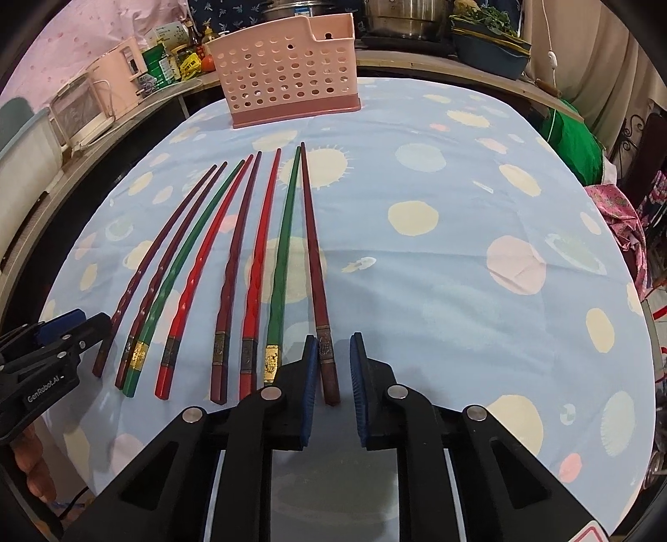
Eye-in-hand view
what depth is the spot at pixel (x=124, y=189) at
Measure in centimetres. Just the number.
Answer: 27.0
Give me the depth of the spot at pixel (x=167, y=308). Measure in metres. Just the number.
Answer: 0.151
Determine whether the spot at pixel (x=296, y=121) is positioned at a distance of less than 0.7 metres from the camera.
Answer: Yes
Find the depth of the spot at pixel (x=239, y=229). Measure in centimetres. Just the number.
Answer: 17.9
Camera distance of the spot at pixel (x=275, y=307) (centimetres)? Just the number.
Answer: 14.2
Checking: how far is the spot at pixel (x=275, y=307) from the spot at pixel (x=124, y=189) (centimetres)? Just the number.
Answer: 34.0
